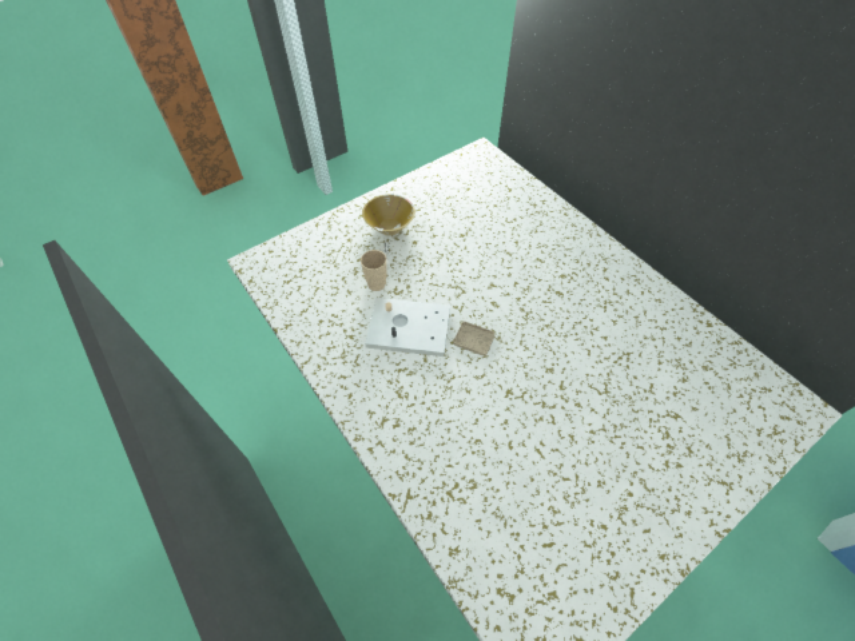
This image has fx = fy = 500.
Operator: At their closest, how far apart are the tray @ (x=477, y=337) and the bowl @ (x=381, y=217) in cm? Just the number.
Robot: 25.1
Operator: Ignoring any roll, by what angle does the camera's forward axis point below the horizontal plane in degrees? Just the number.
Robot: 56
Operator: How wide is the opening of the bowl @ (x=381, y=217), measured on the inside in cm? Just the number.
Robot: 10.8
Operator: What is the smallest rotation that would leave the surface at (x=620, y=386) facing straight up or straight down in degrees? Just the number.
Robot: 0
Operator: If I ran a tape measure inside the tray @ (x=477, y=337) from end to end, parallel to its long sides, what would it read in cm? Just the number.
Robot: 6.5
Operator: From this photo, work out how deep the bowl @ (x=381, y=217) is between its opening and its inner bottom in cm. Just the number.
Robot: 4.5
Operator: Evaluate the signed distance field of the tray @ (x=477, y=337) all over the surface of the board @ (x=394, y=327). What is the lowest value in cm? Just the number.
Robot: 1.4
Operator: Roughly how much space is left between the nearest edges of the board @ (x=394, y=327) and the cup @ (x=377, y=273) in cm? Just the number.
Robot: 2.5
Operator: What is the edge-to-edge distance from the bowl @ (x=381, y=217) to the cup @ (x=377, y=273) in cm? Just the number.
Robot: 8.2
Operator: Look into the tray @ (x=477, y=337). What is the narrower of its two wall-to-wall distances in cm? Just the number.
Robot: 5.2
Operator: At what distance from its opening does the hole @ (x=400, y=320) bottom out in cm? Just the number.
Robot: 1.3
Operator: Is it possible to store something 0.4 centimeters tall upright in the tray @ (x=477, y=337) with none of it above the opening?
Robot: Yes
